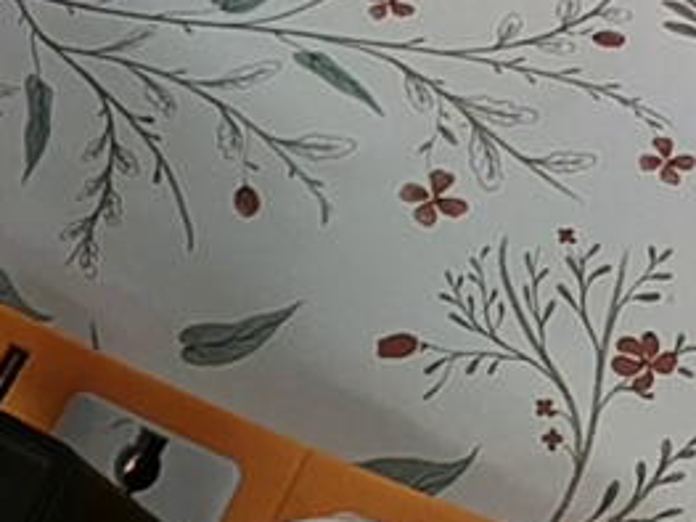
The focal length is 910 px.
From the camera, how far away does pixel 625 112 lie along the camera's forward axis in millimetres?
205

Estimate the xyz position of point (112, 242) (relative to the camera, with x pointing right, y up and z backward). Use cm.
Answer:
(-5.4, 0.4, -20.2)

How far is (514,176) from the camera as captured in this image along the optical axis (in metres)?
0.199

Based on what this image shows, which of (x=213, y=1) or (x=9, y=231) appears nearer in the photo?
(x=9, y=231)

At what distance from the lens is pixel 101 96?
0.736 feet

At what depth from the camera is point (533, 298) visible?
184 mm

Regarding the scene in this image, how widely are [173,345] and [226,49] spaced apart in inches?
3.26

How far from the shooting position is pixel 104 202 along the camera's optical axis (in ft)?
0.681

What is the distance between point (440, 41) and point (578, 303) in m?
0.078

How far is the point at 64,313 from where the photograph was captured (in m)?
0.194

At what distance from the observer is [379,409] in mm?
177

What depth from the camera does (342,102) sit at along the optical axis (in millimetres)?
215

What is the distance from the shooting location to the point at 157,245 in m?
0.200

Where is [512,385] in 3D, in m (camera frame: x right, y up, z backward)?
(0.032, -0.025, -0.176)

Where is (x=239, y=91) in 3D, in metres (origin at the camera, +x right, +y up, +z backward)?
(-0.027, 0.042, -0.220)

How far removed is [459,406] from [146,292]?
0.072m

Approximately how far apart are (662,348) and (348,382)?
64 millimetres

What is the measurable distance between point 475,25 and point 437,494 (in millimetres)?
119

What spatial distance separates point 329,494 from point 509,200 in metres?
0.086
